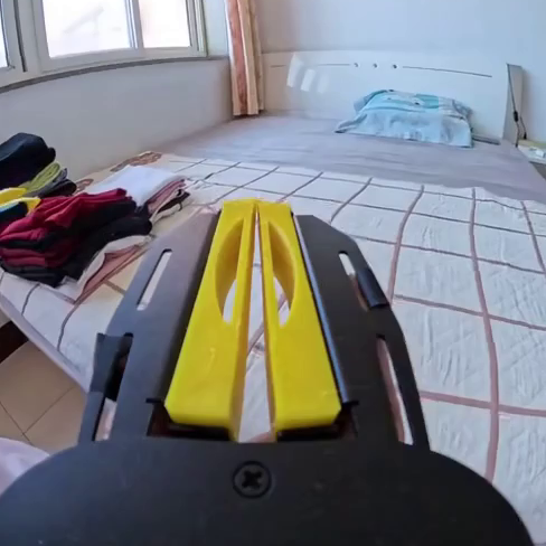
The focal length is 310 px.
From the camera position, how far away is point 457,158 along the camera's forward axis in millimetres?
1370

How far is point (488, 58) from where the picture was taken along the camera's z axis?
5.125ft

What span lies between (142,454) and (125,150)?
6.068ft

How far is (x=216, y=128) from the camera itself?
2.045 metres

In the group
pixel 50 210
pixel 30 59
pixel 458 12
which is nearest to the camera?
pixel 50 210

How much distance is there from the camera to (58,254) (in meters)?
0.589

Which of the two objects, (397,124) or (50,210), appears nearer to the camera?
(50,210)

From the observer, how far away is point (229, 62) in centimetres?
210.0

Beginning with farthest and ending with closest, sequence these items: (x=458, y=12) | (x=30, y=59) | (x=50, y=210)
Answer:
(x=458, y=12)
(x=30, y=59)
(x=50, y=210)

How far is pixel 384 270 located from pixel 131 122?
159.1 cm

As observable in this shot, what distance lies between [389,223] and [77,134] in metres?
1.462

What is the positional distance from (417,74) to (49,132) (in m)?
2.338

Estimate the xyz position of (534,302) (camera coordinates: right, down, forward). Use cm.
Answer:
(56.5, 7.6, 54.5)

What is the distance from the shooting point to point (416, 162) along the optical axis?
130.7 centimetres

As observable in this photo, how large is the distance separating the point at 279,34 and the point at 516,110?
1921 mm

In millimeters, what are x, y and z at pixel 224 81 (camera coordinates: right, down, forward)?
(-367, -1459, 2107)

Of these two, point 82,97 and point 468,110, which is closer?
point 82,97

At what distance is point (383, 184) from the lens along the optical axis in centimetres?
110.0

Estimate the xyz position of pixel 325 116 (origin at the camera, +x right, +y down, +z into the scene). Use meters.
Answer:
(0.396, -1.152, 2.144)

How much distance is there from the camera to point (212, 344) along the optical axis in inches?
2.92

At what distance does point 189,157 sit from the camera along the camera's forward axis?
149.3cm

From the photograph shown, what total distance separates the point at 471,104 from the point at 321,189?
1665 millimetres

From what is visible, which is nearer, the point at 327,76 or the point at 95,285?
the point at 95,285
